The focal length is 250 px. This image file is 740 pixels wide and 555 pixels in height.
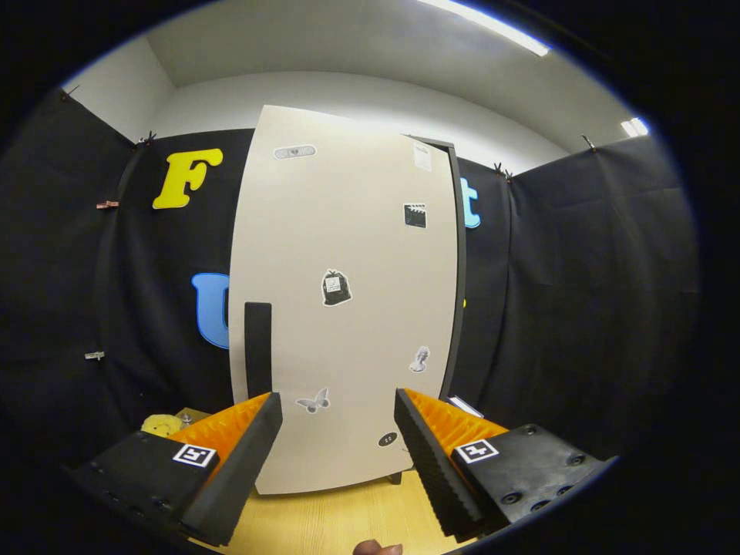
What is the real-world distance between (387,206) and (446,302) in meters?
0.21

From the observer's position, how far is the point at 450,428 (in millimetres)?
95

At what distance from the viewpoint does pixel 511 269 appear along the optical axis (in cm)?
115.4

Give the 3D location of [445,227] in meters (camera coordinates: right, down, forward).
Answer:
(0.135, -0.100, 0.424)

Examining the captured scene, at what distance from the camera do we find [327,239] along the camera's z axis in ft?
1.05

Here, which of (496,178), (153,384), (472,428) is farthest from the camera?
(496,178)

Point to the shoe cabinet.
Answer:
[454,270]

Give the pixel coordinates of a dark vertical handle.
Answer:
[257,346]

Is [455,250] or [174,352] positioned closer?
[455,250]

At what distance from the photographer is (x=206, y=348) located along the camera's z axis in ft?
2.33

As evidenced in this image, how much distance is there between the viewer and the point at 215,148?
79.4 cm

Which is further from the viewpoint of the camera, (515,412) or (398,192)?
(515,412)

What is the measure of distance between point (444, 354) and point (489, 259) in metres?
0.87

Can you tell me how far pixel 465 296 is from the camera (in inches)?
41.97

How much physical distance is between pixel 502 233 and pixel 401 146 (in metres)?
1.00

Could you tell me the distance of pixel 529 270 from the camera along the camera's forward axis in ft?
3.48

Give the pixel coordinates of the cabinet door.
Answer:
[341,300]

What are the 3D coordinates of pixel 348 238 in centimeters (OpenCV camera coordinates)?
(-2.8, -6.0, 33.3)

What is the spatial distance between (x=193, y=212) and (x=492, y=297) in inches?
52.74

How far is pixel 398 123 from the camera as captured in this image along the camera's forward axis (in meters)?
1.11
